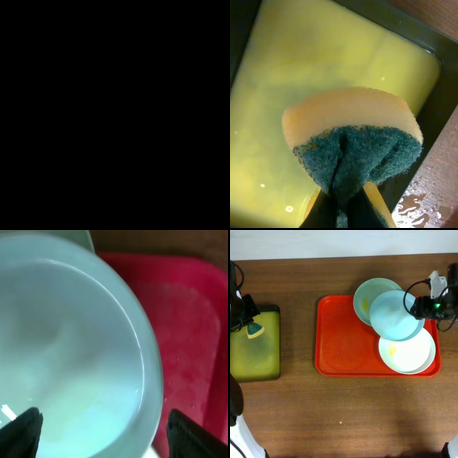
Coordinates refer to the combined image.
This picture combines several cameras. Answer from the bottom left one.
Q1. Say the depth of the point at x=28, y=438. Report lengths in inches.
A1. Roughly 3.1 inches

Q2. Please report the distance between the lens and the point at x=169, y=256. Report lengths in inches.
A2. Roughly 6.7 inches

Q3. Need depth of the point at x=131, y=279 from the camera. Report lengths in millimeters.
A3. Roughly 172 millimeters

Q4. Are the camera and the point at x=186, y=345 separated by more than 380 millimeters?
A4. No

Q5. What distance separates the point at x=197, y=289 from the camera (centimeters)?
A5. Roughly 16.2 centimeters

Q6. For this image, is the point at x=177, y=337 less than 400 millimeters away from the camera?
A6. Yes

